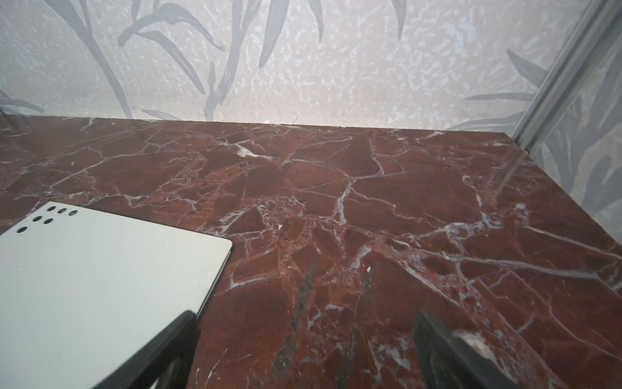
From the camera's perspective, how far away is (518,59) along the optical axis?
1.101ft

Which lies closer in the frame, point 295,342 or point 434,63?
point 295,342

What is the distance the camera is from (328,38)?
0.361 m

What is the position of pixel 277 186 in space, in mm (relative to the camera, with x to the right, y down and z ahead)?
(-35, -11, 298)

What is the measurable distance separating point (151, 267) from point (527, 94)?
1.906 ft

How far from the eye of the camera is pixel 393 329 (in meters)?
0.172

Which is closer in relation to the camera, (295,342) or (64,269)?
(295,342)

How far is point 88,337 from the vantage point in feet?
0.574

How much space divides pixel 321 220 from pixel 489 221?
0.187 m

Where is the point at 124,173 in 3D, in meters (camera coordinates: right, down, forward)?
(-0.271, -0.032, 0.333)

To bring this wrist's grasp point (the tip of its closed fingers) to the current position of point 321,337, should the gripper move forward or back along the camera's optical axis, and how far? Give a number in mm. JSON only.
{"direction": "forward", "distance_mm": 75}

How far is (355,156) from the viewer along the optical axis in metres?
0.342

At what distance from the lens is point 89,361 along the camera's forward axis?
161mm

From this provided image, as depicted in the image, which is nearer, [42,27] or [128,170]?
[128,170]

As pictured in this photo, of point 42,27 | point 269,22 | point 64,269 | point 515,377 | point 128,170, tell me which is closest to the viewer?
point 515,377

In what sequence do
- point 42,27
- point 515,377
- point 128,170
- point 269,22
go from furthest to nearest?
1. point 42,27
2. point 269,22
3. point 128,170
4. point 515,377

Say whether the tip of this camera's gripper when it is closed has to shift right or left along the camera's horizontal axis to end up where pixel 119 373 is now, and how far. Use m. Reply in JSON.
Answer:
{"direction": "left", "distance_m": 0.052}

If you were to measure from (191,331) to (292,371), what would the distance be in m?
0.100

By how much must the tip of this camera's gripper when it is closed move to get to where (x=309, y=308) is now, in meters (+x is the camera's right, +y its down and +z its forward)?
(0.006, 0.038, 0.091)

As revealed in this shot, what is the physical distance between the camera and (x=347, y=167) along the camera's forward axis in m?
0.323

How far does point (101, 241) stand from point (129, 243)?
0.032m

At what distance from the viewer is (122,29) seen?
1.330 ft

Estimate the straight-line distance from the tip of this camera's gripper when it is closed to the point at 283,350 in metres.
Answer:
0.091

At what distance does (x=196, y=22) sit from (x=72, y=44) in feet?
0.925

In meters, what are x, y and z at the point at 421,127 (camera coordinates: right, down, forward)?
(0.228, -0.123, 0.421)

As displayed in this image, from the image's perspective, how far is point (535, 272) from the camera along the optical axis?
20.0 cm

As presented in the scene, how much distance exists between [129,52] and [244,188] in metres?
0.386
